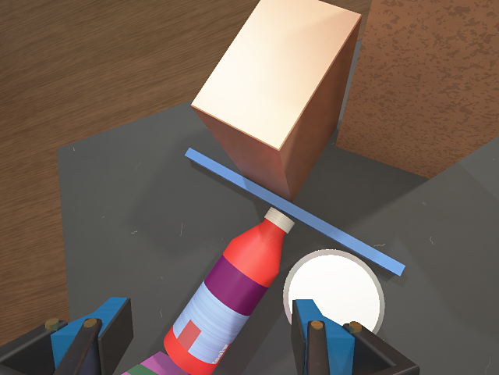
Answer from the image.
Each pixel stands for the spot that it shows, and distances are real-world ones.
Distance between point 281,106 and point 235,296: 17.7 cm
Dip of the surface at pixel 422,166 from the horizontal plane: 90°
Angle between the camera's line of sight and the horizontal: 72°
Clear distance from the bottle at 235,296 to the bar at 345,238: 0.5 cm
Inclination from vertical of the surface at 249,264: 81°
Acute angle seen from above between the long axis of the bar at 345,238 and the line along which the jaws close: 31°
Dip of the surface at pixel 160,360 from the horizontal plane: 90°
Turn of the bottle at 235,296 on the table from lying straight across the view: 54°
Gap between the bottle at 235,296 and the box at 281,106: 2.0 cm
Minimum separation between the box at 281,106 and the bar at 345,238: 0.4 cm
